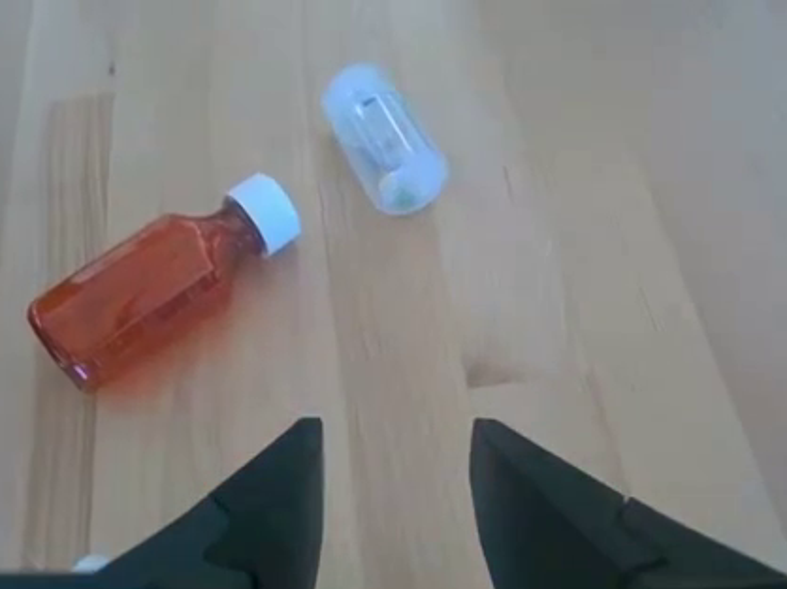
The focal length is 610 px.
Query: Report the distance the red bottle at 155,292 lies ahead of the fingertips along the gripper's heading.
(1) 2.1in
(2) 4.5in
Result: 2
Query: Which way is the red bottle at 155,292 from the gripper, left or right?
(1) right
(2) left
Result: 2
